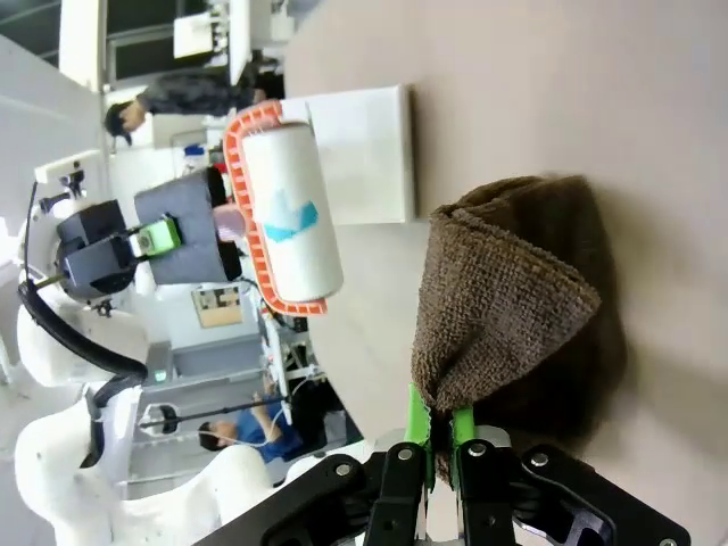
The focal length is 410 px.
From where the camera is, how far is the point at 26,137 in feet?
8.073

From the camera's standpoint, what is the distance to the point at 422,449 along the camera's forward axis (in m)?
0.105

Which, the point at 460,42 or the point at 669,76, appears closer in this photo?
the point at 669,76

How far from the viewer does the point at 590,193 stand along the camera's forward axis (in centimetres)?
15.7

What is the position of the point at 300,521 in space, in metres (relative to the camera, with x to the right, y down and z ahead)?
(-0.014, 0.056, 0.088)

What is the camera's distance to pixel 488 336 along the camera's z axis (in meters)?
0.122

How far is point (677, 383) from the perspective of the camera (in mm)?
125

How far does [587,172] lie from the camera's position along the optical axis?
0.156 meters

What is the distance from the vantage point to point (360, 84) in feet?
1.208

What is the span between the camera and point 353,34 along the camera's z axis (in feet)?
1.176

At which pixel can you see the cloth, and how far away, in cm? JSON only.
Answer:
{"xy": [512, 295], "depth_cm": 11.8}

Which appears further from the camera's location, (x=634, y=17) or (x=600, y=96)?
(x=600, y=96)

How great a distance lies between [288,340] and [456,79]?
2.124 meters

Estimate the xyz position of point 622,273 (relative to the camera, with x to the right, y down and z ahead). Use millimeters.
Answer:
(109, -5, 147)

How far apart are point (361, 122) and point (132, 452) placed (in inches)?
187.35

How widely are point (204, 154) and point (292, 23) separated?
8.077 ft

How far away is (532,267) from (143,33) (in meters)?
6.072

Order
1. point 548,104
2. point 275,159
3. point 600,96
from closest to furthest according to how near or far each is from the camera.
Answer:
1. point 600,96
2. point 548,104
3. point 275,159
